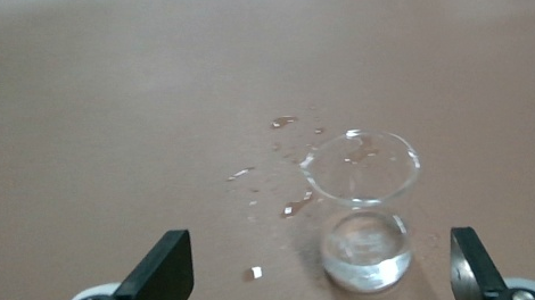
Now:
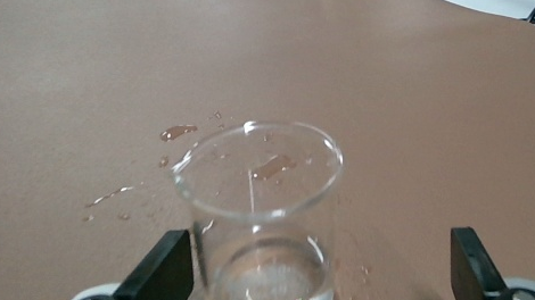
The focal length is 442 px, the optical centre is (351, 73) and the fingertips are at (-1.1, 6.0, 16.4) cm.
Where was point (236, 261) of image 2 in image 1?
[341, 226]
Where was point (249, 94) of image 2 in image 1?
[337, 88]
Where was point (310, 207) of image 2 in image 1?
[395, 197]
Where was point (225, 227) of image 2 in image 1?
[333, 202]
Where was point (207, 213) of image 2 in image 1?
[324, 196]
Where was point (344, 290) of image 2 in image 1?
[418, 250]
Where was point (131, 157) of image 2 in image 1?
[251, 143]
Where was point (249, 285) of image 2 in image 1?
[351, 243]
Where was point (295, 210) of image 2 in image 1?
[385, 199]
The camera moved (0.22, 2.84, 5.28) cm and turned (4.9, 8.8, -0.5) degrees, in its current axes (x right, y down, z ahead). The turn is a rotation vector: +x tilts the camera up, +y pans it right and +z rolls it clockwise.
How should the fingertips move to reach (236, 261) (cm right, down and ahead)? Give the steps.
Match in image 1: (341, 226)
Lens distortion: small
Without the rotation = (341, 226) rotated by (-4.9, -8.8, 0.5) degrees = (269, 272)
Shift in x = 269 - 236 = 33 px
Pixels from centre = 269 - 351 = -82 px
Depth = (focal length × move right - pixels from centre × move ahead) / shift = (442 × 0.22 - (-82) × 5.28) / 33 = (97.24 - (-432.96)) / 33 = 530.2 / 33 = 16.1 cm
Right of the camera = (x - centre x) × depth / focal length = (236 - 351) × 16.1 / 442 = -4.2 cm
Down from the camera = (y - centre y) × depth / focal length = (261 - 73) × 16.1 / 442 = 6.8 cm
Offset = (right, down, depth) - fingertips = (-4.2, 6.8, 16.1) - (-1.1, 6.0, 16.4) = (-3.1, 0.8, -0.3) cm
Between the fingers? maybe
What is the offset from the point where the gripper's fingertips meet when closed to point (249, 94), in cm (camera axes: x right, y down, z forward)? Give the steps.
Match in image 1: (337, 88)
Lens distortion: small
Without the rotation = (337, 88) rotated by (-4.9, -8.8, 0.5) degrees = (267, 126)
Shift in y = 126 - 94 = 32 px
Pixels from centre = 126 - 73 = 53 px
Depth = (focal length × move down - pixels from centre × move ahead) / shift = (442 × 2.84 - 53 × 5.28) / 32 = (1255.28 - 279.84) / 32 = 975.44 / 32 = 30.5 cm
Right of the camera = (x - centre x) × depth / focal length = (249 - 351) × 30.5 / 442 = -7.0 cm
Down from the camera = (y - centre y) × depth / focal length = (94 - 73) × 30.5 / 442 = 1.4 cm
Offset = (right, down, depth) - fingertips = (-7.0, 1.4, 30.5) - (-1.1, 6.0, 16.4) = (-5.9, -4.6, 14.1) cm
Between the fingers? no
